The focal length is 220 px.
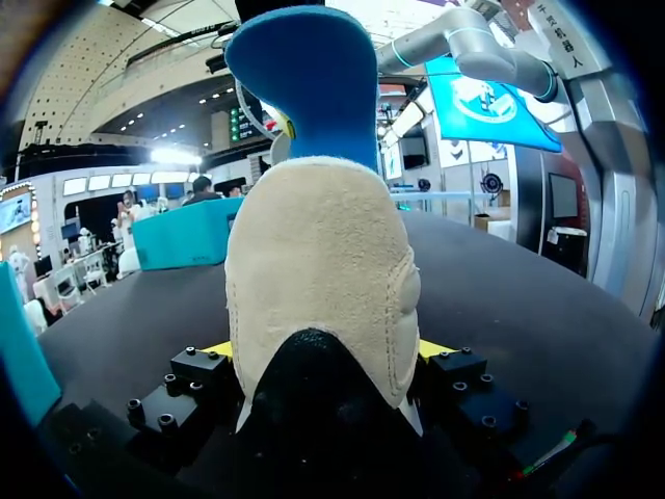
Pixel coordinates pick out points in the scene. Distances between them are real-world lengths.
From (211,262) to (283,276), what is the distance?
1.468 ft

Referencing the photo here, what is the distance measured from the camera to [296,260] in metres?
0.06

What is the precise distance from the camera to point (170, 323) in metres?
0.21

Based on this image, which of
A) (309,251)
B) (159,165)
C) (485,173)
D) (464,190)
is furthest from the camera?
(159,165)

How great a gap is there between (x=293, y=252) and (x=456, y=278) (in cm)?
25.9

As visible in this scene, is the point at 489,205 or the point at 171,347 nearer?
the point at 171,347

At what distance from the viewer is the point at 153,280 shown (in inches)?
14.59

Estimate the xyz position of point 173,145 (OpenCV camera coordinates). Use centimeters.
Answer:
(-463.2, -323.0, 463.4)

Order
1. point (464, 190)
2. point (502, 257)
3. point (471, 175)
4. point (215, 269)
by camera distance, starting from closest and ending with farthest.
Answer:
point (502, 257) → point (215, 269) → point (471, 175) → point (464, 190)

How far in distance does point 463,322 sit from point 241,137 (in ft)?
22.77

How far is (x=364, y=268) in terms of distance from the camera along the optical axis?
0.06 m

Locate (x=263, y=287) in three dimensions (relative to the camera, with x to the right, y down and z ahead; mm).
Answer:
(-20, 10, 62)

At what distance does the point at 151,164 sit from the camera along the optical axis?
4.20m

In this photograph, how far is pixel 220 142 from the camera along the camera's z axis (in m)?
5.48

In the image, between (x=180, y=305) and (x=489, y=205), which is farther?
(x=489, y=205)

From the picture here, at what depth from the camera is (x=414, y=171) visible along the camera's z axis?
5.37 meters

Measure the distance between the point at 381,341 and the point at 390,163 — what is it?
640.5 centimetres

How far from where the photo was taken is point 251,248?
64 millimetres

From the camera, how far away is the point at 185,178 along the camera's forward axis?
5.21 meters

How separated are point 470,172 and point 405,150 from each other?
187.17 inches

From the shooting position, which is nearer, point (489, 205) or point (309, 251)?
point (309, 251)

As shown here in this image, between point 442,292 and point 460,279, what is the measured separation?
49 mm

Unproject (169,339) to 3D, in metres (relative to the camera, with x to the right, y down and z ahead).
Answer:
(-0.171, 0.090, 0.175)
